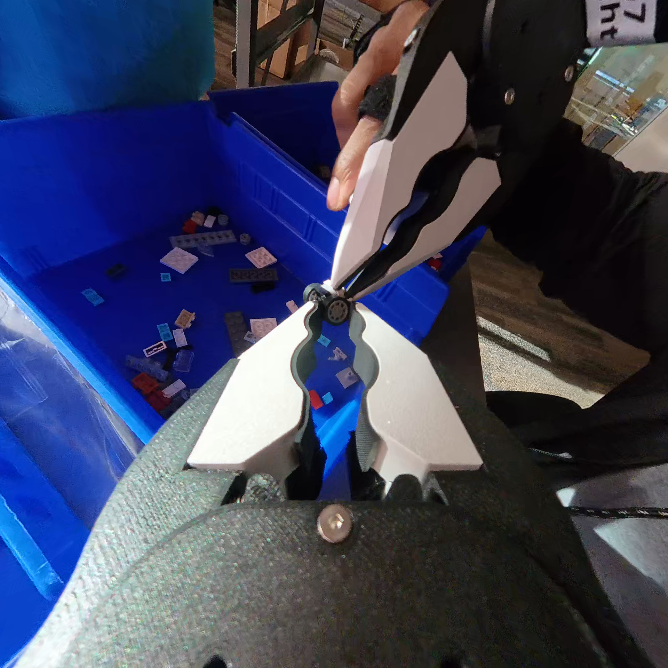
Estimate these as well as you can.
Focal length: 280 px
Would you say the spot at pixel column 133, row 215 or the spot at pixel column 534, row 663 is farther from the camera? The spot at pixel column 133, row 215 is farther.
In terms of distance from the camera, does the spot at pixel column 10, row 158 exceed the spot at pixel column 295, row 41? (Y/N) N
What's the range from the camera to the spot at pixel column 551, row 667? Looks like 0.037 m.
Given 0.7 m, is the spot at pixel column 543, row 384 nearer the camera than that? (Y/N) N
Based on this photo, what's the distance between the spot at pixel column 70, row 551 and the spot at pixel column 534, row 663? It's about 0.153 m.
Can you tell how far the spot at pixel column 70, row 551 is from the camera? The spot at pixel column 70, row 551 sits about 0.109 m away.
I want to know how far the spot at pixel column 295, row 41 is from the spot at pixel column 551, row 667. Best guess: 3.294 m.
Estimate how far the spot at pixel column 10, row 158 lies from the spot at pixel column 543, row 384 in the physical scene. Estimated: 1.991 m.
